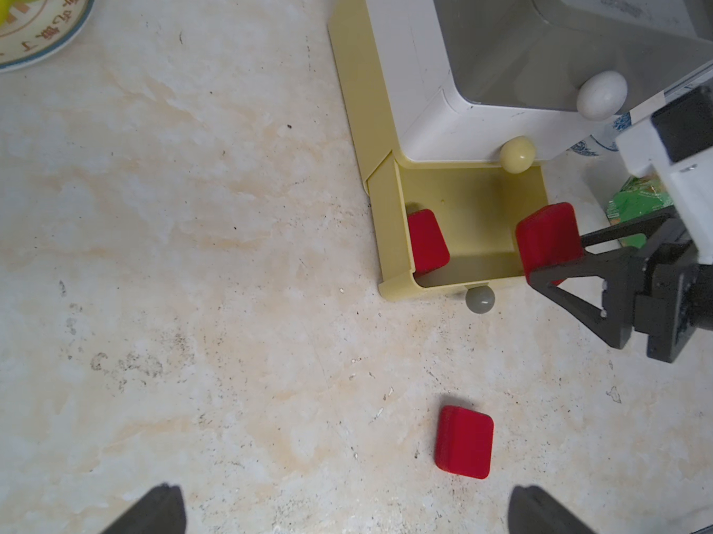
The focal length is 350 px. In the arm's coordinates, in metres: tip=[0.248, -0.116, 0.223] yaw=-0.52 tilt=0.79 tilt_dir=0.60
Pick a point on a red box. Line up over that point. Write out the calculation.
Red box: pixel (466, 427)
Where the gripper would land: (230, 418)
Gap right in the image ≈ 0.217 m
Gap up in the image ≈ -0.014 m
Image right, in the arm's axes = (cos(yaw), sin(yaw)) = (cos(-0.52), sin(-0.52)) = (0.868, -0.497)
Image up, in the arm's axes = (-sin(yaw), cos(yaw)) = (0.497, 0.868)
Move = gap right × image right + gap up × image up = 0.217 × (0.868, -0.497) + (-0.014) × (0.497, 0.868) = (0.181, -0.120) m
Goal = tip + move = (0.248, -0.116) + (0.181, -0.120) = (0.429, -0.236) m
Distance to move = √(0.181² + (-0.120)²) = 0.217 m
Lined up already (within 0.02 m)? 0.217 ≥ 0.02, so no
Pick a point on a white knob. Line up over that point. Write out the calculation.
White knob: pixel (603, 90)
Where the gripper would land: (230, 418)
Gap right in the image ≈ 0.206 m
Gap up in the image ≈ 0.204 m
Image right, in the arm's axes = (cos(yaw), sin(yaw)) = (cos(-0.52), sin(-0.52)) = (0.868, -0.497)
Image up, in the arm's axes = (-sin(yaw), cos(yaw)) = (0.497, 0.868)
Move = gap right × image right + gap up × image up = 0.206 × (0.868, -0.497) + 0.204 × (0.497, 0.868) = (0.280, 0.075) m
Goal = tip + move = (0.248, -0.116) + (0.280, 0.075) = (0.528, -0.041) m
Distance to move = √(0.280² + 0.075²) = 0.290 m
Lined up already (within 0.02 m)? 0.290 ≥ 0.02, so no
